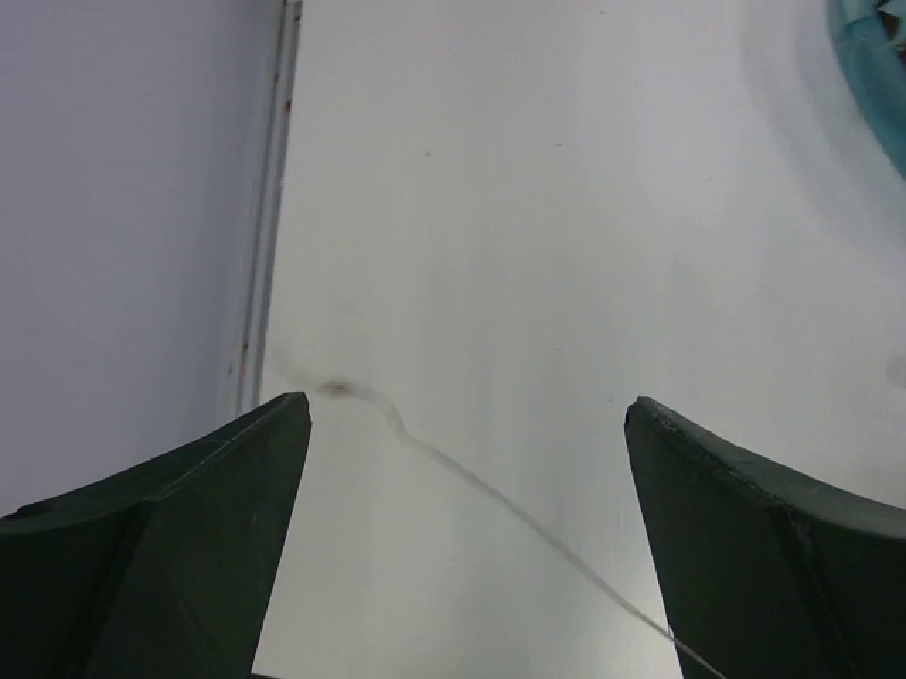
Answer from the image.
The side-to-side move that centers the gripper on the translucent blue oval tray at (867, 27) is 9 inches right.
Only counting the approach direction, the translucent blue oval tray at (867, 27) is forward of the fingertip plane by 10 inches.
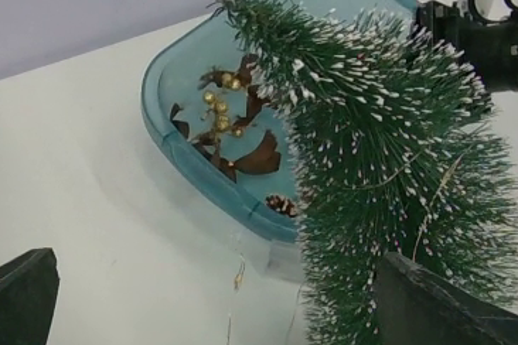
Only counting the approach direction, the tree at (401, 163) is forward of the fingertip plane by 2 inches.
